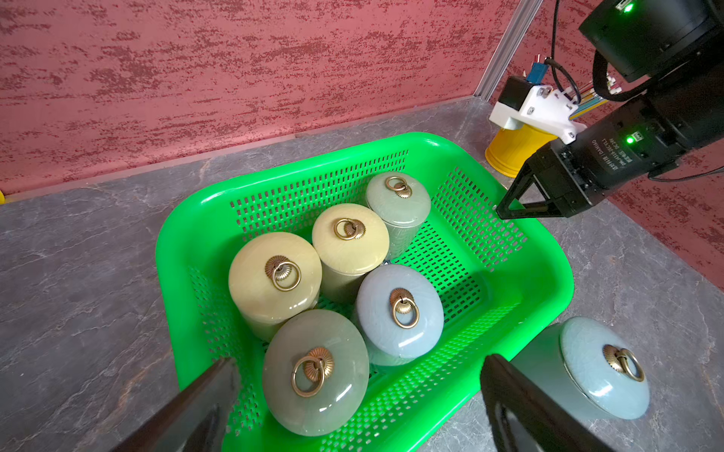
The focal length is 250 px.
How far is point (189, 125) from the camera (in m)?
0.400
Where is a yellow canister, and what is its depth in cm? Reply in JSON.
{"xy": [273, 277], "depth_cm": 21.7}
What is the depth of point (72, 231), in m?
0.309
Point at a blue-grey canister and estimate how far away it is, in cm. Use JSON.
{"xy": [399, 312], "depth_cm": 22.1}
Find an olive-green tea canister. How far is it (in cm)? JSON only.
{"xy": [315, 371], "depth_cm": 18.2}
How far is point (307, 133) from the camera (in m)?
0.508
